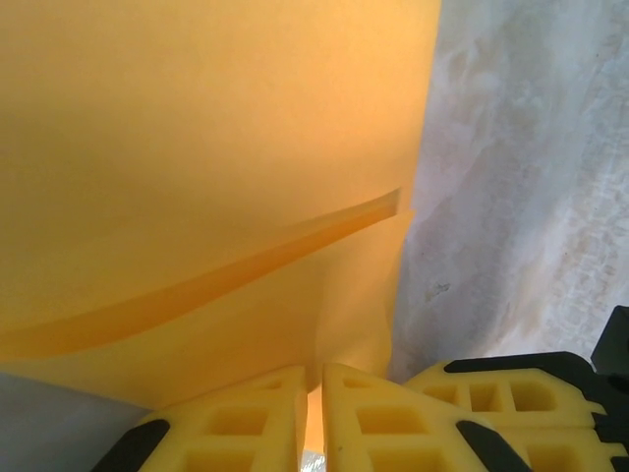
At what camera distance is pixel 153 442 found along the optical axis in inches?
2.25

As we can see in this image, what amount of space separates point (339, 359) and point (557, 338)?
23.1 cm

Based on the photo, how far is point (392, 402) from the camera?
70mm

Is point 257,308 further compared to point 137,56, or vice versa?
point 257,308

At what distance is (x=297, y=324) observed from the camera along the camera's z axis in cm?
8.5

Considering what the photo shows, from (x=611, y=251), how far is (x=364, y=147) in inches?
12.73

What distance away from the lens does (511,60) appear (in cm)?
12.1

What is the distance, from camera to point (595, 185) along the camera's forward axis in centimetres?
22.3

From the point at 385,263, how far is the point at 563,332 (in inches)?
9.34

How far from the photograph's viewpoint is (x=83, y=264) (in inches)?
2.13

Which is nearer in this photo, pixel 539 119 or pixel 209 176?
pixel 209 176

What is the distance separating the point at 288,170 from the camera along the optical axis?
0.073 metres

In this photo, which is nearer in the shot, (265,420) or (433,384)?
(265,420)

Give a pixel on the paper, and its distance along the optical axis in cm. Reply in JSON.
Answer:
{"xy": [217, 147], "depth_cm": 6.2}

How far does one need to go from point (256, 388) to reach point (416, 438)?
0.031 meters

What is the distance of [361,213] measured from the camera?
0.296 feet

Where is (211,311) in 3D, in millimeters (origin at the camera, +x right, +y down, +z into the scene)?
(-17, 13, 70)

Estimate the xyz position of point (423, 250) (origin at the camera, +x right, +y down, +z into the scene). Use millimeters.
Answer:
(34, 3, 115)
